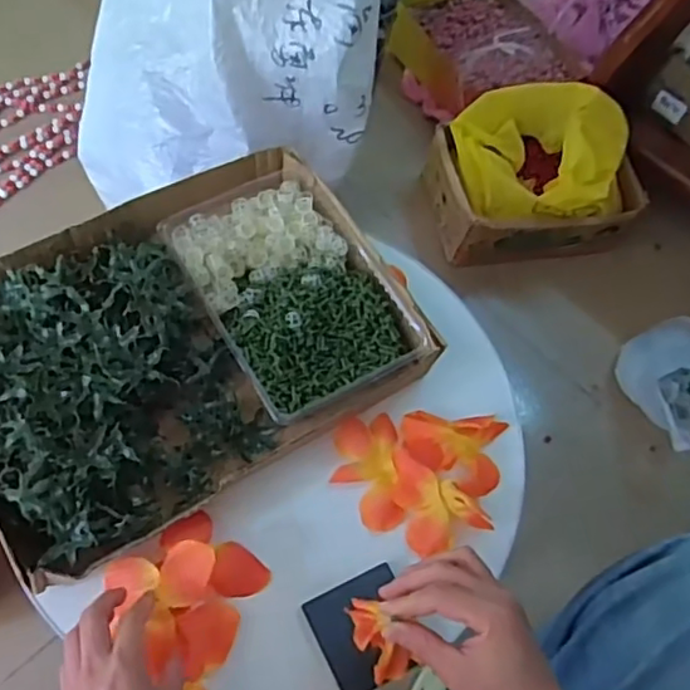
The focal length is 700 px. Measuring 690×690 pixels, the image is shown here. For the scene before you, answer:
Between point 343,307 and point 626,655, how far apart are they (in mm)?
363

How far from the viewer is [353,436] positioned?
0.624m

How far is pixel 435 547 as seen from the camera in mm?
605

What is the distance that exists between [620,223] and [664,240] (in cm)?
20.0

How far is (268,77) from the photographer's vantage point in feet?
2.851

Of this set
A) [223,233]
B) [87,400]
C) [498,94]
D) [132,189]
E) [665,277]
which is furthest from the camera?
[665,277]

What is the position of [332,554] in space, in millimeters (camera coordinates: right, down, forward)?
(-13, 179, 597)

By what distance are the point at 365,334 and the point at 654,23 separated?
73.1 centimetres

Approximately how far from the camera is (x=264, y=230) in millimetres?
681

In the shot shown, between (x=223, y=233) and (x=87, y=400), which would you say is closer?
(x=87, y=400)

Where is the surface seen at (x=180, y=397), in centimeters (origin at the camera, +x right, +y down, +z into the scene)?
(-15.1, 4.8, 62.3)

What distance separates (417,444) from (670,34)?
786 mm

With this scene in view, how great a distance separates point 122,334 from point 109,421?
0.079 meters

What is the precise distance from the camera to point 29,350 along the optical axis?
58.6 cm

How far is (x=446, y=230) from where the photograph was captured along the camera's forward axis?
1120 millimetres

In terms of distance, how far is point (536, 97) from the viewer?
3.645ft

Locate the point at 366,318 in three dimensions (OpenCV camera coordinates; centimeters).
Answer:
(1.7, -2.4, 66.4)

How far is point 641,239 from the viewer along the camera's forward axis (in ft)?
3.804

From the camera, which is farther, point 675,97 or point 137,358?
point 675,97

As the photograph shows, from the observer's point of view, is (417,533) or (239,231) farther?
(239,231)

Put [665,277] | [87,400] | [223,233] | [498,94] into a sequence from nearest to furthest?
[87,400] → [223,233] → [498,94] → [665,277]

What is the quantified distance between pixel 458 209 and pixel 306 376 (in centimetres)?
55.0

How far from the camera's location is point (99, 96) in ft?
3.145
